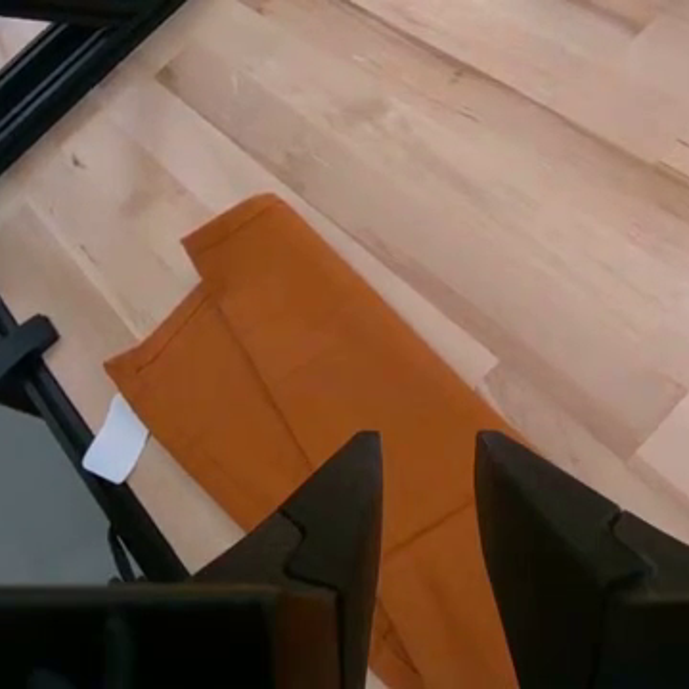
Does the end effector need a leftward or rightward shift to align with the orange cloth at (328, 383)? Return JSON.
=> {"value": "left"}
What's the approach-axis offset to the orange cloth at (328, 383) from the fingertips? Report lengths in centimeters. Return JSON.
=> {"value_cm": 21.8}
